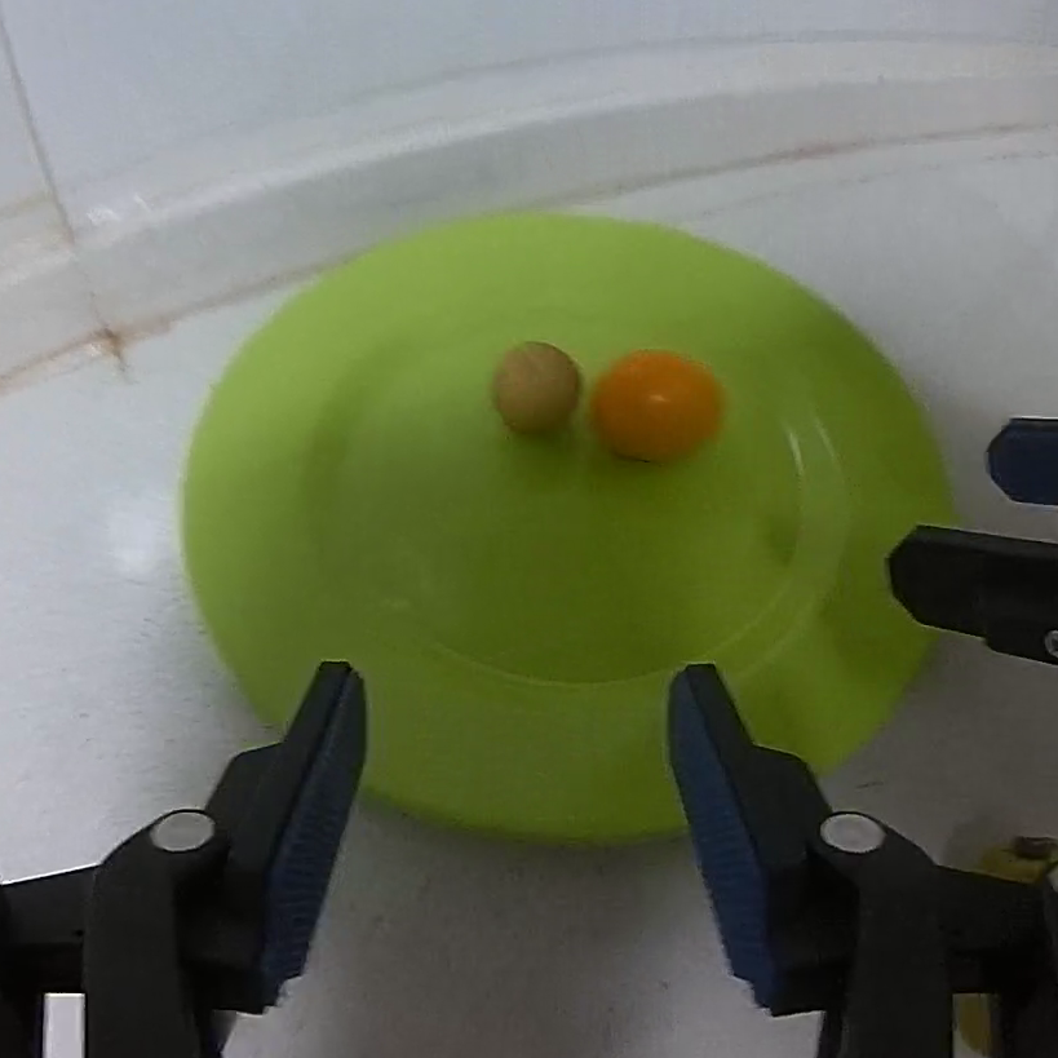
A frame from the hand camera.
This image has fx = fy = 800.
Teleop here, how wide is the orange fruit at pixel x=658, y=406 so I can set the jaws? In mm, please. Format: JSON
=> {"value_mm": 38}
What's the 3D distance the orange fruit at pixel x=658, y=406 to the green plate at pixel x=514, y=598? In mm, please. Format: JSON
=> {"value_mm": 66}
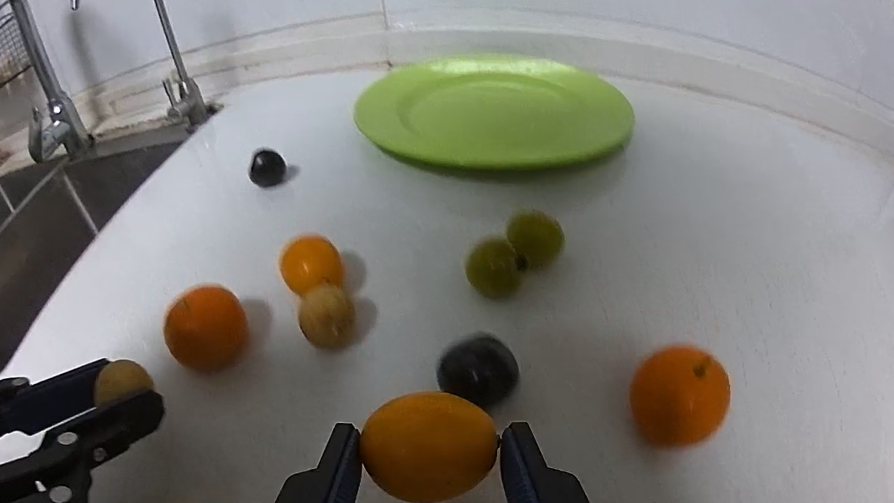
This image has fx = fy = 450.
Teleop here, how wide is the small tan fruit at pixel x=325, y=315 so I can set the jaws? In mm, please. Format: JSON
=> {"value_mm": 25}
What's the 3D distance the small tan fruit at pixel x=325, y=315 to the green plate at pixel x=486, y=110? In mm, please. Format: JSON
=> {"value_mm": 241}
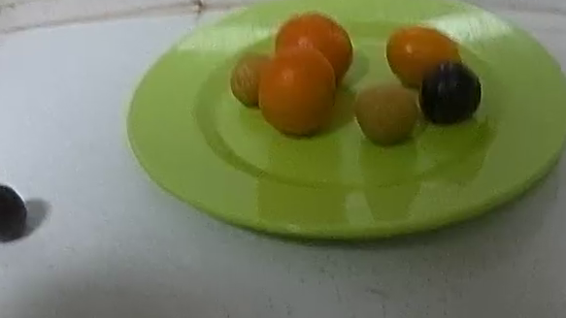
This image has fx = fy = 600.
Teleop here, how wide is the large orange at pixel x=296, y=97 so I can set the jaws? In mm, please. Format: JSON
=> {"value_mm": 34}
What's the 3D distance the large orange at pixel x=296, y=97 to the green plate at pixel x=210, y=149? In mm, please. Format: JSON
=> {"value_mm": 46}
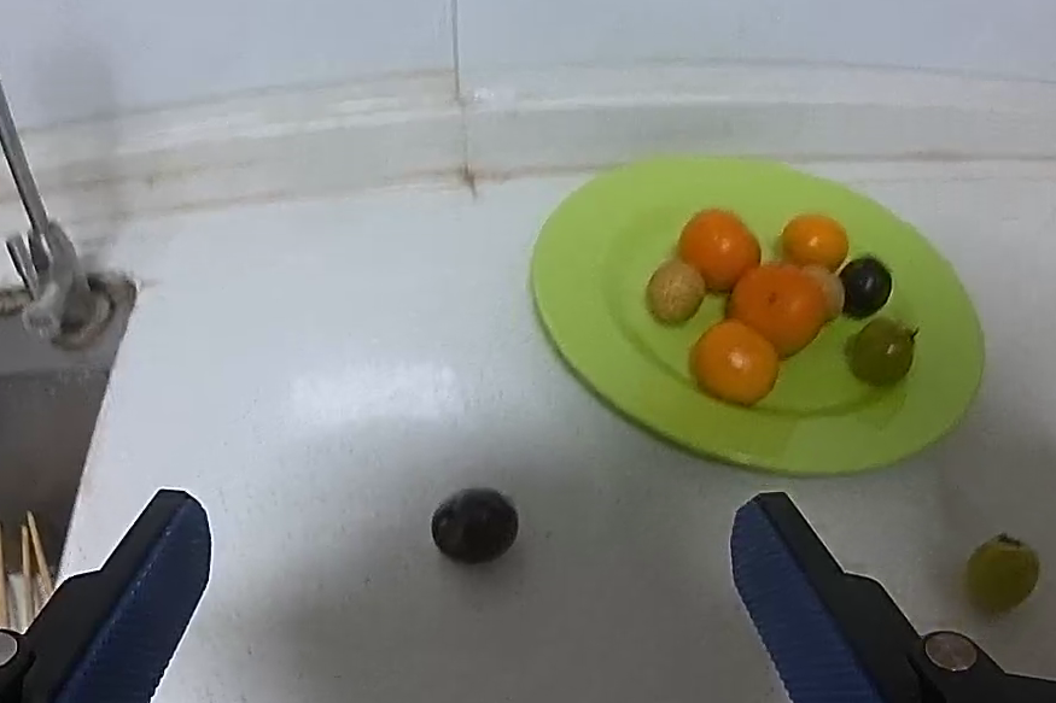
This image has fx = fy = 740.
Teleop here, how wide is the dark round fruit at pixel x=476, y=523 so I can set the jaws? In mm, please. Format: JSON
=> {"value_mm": 28}
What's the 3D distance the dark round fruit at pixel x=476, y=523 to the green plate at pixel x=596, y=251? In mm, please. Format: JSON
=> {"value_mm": 165}
